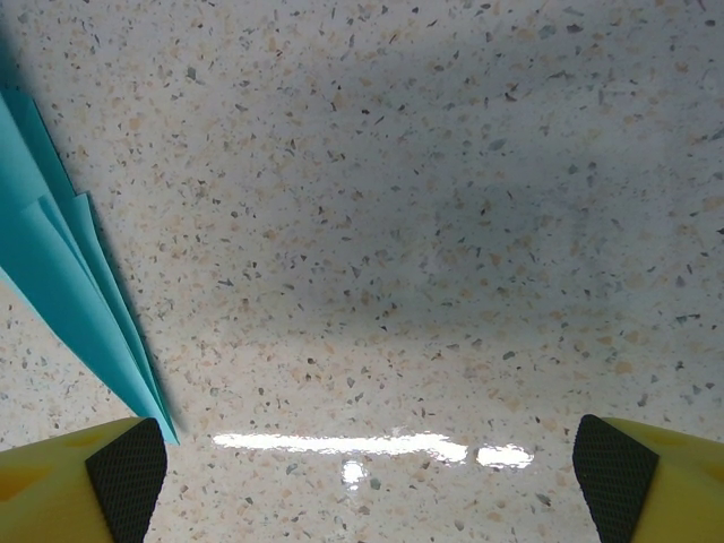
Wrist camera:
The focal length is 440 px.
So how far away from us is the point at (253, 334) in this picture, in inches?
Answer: approx. 5.7 in
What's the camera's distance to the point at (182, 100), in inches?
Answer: approx. 5.7 in
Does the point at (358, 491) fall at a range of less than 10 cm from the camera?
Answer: no
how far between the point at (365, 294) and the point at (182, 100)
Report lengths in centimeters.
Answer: approx. 8.7 cm
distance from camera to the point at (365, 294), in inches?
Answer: approx. 5.3 in
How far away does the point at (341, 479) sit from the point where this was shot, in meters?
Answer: approx. 0.143 m
